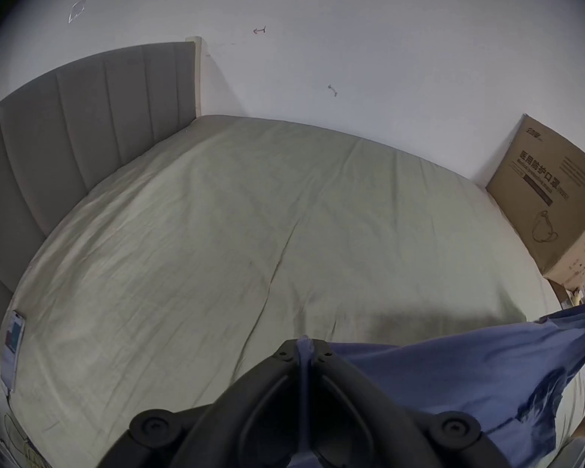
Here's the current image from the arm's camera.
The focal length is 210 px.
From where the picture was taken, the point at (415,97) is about twenty-six inches away.
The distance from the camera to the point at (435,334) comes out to nine inches.
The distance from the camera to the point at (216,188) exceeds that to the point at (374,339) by seven inches.
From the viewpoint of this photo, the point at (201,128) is twenty-eight inches away.
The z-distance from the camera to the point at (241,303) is ten inches.
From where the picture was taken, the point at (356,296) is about eleven inches away.
